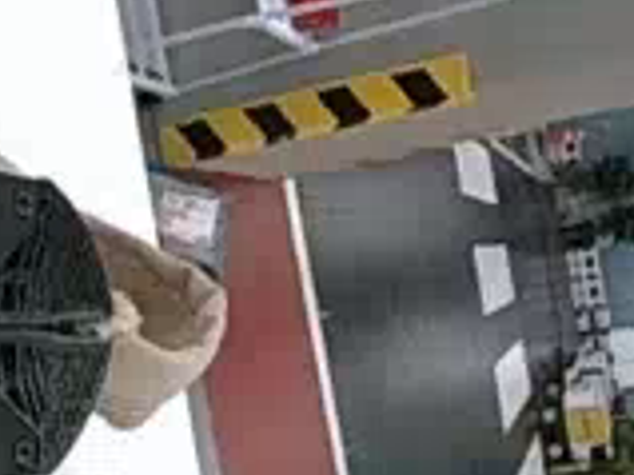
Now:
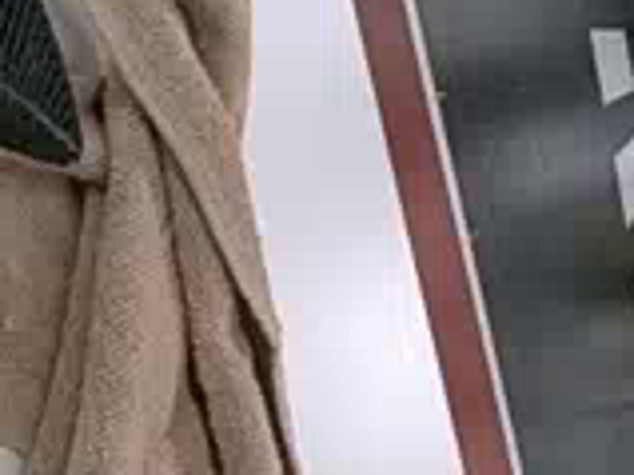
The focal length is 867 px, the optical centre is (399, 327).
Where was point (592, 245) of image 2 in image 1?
[469, 452]
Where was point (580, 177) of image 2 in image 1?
[459, 385]
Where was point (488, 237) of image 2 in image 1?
[365, 444]
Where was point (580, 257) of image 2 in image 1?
[457, 464]
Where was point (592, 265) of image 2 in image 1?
[469, 472]
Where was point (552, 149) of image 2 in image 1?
[433, 359]
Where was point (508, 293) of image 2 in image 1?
out of view
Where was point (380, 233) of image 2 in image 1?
out of view
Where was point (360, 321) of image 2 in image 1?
out of view
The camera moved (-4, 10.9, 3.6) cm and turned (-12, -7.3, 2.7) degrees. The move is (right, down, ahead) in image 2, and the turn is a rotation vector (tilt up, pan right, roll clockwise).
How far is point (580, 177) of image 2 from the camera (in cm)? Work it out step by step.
In image 1: (459, 385)
Lens distortion: small
With the camera's turn undone = (459, 385) rotated by (12, 7.3, -2.7) degrees = (571, 196)
Disparity in y = 196 - 177 = 19 px
Pixels from centre = 196 - 327 = -131 px
Depth = (focal length · move down - pixels from centre · move ahead) / disparity = (867 · 10.9 - (-131) · 3.6) / 19 = (9450.3 - (-471.6)) / 19 = 9921.9 / 19 = 522.2 cm
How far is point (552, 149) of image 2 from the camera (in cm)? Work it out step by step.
In image 1: (433, 359)
Lens distortion: small
With the camera's turn undone = (433, 359) rotated by (12, 7.3, -2.7) degrees = (544, 171)
Disparity in y = 171 - 149 = 22 px
Pixels from centre = 171 - 327 = -156 px
Depth = (focal length · move down - pixels from centre · move ahead) / disparity = (867 · 10.9 - (-156) · 3.6) / 22 = (9450.3 - (-561.6)) / 22 = 10011.9 / 22 = 455.1 cm
